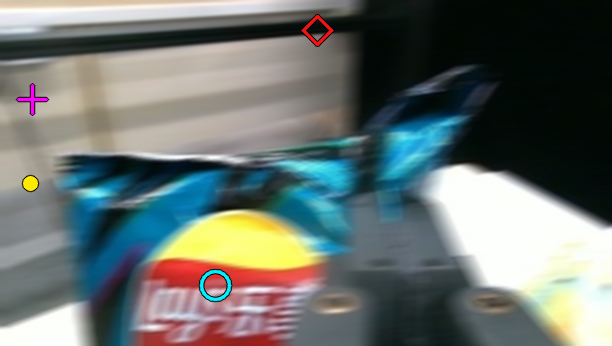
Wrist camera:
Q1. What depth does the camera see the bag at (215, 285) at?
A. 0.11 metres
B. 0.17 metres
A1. A.

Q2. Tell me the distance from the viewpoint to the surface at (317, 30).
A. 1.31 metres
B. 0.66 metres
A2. A.

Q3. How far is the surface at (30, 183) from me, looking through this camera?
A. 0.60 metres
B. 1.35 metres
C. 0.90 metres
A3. B.

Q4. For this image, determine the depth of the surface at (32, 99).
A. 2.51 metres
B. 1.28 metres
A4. B.

